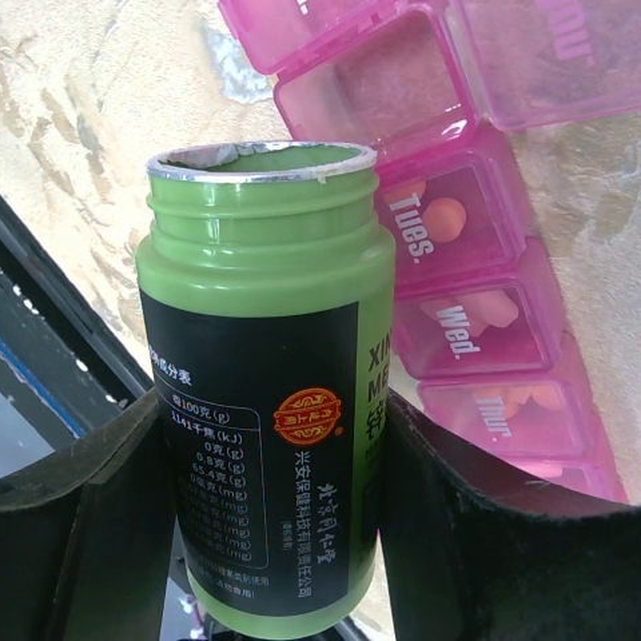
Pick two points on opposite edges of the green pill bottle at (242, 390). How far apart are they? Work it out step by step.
Real span ≈ 4.4 cm
Edges: (158, 390), (386, 390)
Apparent span = 386 - 158 = 228 px
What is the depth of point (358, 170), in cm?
8.2
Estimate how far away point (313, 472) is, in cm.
9.8
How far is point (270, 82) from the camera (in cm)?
13.7
